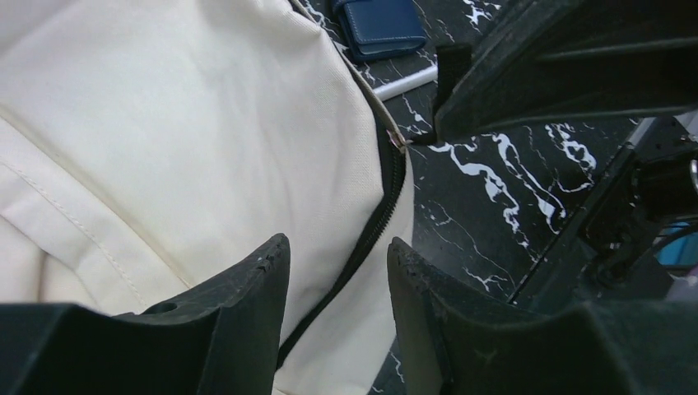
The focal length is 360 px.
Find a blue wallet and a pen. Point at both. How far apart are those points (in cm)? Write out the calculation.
Blue wallet: pixel (374, 25), depth ≈ 31.1 cm
Pen: pixel (407, 81), depth ≈ 32.7 cm
Offset in the image plane ≈ 5.4 cm
Depth offset = 32.7 - 31.1 = 1.6 cm
Total distance = √(offset in the image plane² + depth offset²) = √(5.4² + 1.6²) = 5.6 cm
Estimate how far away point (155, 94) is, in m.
0.22
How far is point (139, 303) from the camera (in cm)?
19.9
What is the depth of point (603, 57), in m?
0.11
